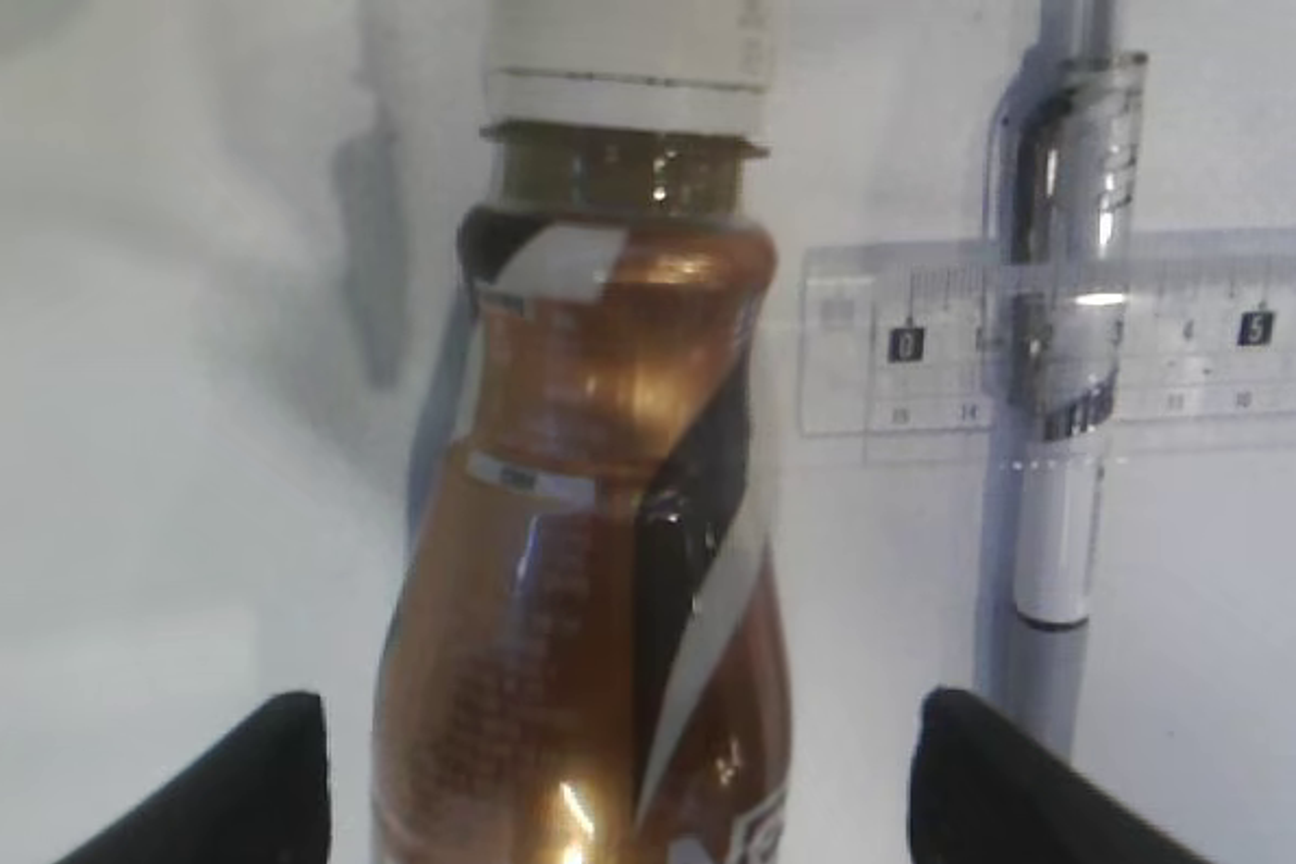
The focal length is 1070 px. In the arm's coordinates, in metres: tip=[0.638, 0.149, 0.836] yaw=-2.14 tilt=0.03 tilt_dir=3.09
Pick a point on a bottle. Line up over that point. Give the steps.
Bottle: pixel (582, 760)
Where the gripper would land: (620, 749)
Offset right in the picture ~ -0.004 m
Offset up in the picture ~ -0.001 m
Picture right, in the arm's axes = (cos(yaw), sin(yaw)) = (cos(-2.14), sin(-2.14)) = (-0.539, -0.842)
Picture up, in the arm's axes = (-sin(yaw), cos(yaw)) = (0.842, -0.539)
Move = offset right * picture right + offset up * picture up = -0.004 * (-0.539, -0.842) + (-0.001) * (0.842, -0.539) = (0.001, 0.004) m
Goal = tip + move = (0.638, 0.149) + (0.001, 0.004) = (0.639, 0.153) m
Length of the move = sqrt(0.001**2 + 0.004**2) = 0.004 m
Lined up already (within 0.02 m)? 0.004 < 0.02, so yes
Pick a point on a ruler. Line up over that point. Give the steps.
Ruler: pixel (911, 342)
Where the gripper would land: (620, 749)
Offset right in the picture ~ 0.044 m
Offset up in the picture ~ 0.034 m
Picture right, in the arm's axes = (cos(yaw), sin(yaw)) = (cos(-2.14), sin(-2.14)) = (-0.539, -0.842)
Picture up, in the arm's axes = (-sin(yaw), cos(yaw)) = (0.842, -0.539)
Move = offset right * picture right + offset up * picture up = 0.044 * (-0.539, -0.842) + 0.034 * (0.842, -0.539) = (0.005, -0.055) m
Goal = tip + move = (0.638, 0.149) + (0.005, -0.055) = (0.643, 0.094) m
Length of the move = sqrt(0.005**2 + (-0.055)**2) = 0.055 m
Lined up already (within 0.02 m)? 0.055 >= 0.02, so no
